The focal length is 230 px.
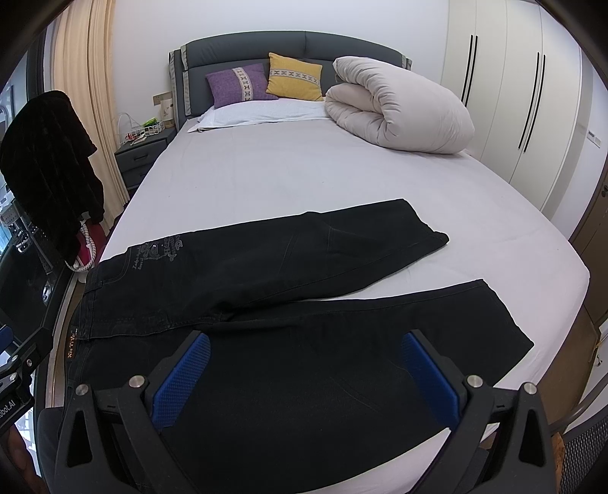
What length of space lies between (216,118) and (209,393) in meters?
1.317

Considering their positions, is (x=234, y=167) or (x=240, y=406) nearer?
(x=240, y=406)

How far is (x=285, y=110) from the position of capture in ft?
3.786

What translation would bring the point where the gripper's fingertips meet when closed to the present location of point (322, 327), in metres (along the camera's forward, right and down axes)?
(0.172, 0.021, 0.048)

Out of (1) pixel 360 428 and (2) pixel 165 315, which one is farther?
(2) pixel 165 315

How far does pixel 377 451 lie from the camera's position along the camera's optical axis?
194 millimetres

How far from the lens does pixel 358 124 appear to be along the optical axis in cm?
92.2

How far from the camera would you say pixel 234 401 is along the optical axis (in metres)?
0.234

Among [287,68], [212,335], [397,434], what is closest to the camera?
[397,434]

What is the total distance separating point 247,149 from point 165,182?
34.5cm

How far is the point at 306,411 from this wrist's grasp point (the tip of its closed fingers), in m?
0.169

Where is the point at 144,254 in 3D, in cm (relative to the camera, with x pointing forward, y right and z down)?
(38.0, -31.4, -1.6)

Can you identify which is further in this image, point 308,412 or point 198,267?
point 198,267

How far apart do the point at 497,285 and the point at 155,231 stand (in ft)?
2.732

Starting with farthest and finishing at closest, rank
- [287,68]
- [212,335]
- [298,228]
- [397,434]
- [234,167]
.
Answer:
[287,68]
[234,167]
[298,228]
[212,335]
[397,434]

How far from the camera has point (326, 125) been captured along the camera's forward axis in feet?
3.584

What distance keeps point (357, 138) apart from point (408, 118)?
28.3 cm

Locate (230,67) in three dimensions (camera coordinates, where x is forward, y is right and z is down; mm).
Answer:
(1120, -510, -1325)

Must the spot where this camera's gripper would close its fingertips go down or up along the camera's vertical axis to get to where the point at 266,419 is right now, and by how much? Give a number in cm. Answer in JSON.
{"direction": "down", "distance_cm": 14.2}

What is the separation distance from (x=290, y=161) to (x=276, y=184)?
0.552 feet

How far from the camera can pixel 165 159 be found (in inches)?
32.58

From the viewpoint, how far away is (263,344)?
0.284 meters

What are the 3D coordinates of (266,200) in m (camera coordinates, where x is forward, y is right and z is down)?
(0.581, -0.100, -0.158)

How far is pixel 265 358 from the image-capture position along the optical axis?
0.895 feet

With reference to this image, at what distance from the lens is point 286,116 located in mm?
1147

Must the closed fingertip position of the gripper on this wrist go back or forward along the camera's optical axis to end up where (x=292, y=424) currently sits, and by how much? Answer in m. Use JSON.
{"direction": "forward", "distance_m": 0.091}

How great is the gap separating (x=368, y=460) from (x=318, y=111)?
59.41 inches
